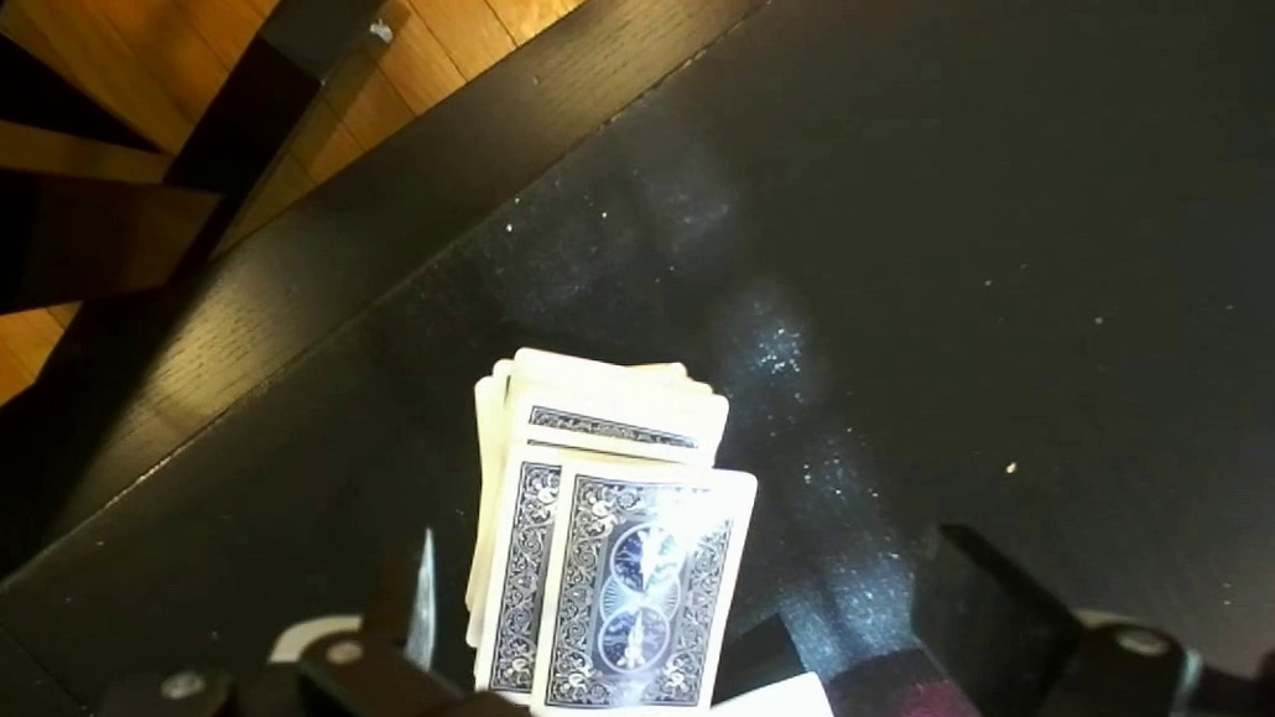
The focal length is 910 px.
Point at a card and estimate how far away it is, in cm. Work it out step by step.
Location: (650, 518)
Edge pixels: (543, 583), (728, 606)
Apparent size = √((728 − 543)² + (606 − 583)²) = 186 px
True size ≈ 6.4 cm
Distance = focal length × true size / apparent size = 910 × 6.4 / 186 = 31.3 cm
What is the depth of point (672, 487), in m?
0.29
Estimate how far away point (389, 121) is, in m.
1.04
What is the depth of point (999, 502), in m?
0.30
